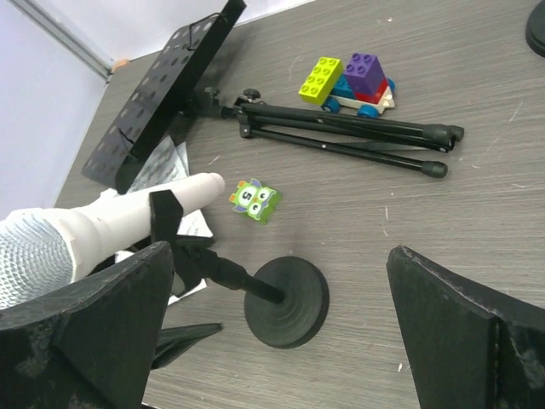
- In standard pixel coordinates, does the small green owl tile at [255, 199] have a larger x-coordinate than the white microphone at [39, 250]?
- yes
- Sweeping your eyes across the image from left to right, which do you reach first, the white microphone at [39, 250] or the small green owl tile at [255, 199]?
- the white microphone
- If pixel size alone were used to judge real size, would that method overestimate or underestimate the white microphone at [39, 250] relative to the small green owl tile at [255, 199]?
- overestimate
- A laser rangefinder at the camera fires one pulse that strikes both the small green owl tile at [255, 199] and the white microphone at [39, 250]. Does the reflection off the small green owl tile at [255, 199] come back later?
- yes
